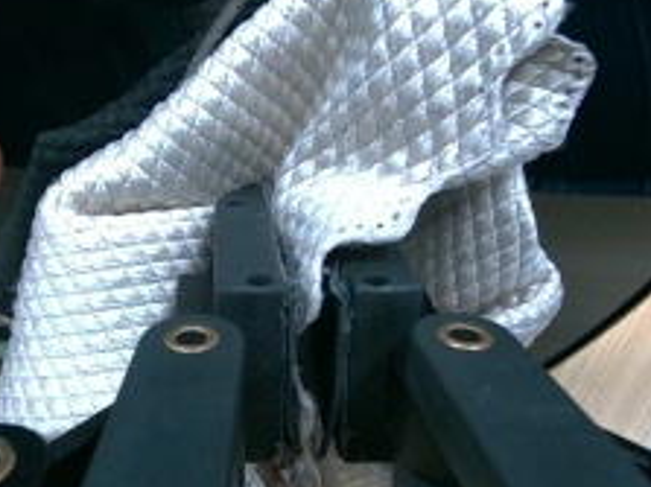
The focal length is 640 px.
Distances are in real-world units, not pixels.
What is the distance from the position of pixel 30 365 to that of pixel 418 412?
2.46 inches

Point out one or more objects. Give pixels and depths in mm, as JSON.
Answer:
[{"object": "white quilted cloth", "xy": [357, 129], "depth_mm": 95}]

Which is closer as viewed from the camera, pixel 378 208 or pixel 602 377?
pixel 378 208

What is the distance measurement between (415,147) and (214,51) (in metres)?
0.033

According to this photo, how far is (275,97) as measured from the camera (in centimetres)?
9.8

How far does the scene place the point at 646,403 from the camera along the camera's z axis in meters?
0.189

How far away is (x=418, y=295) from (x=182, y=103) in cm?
4.6

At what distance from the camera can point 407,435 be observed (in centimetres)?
8.2

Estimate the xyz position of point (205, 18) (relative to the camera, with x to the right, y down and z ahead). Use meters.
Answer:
(-0.018, -0.034, 0.095)

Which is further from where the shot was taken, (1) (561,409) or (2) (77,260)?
(2) (77,260)

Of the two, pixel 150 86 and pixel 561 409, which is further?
pixel 150 86

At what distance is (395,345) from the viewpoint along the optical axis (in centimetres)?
8.3

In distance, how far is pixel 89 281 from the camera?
0.321ft

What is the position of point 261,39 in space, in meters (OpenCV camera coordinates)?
(-0.010, -0.030, 0.092)

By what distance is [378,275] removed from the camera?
0.085 m

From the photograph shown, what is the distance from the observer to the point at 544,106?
9.5 cm

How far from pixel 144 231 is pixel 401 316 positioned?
44mm

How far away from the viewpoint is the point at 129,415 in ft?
0.191
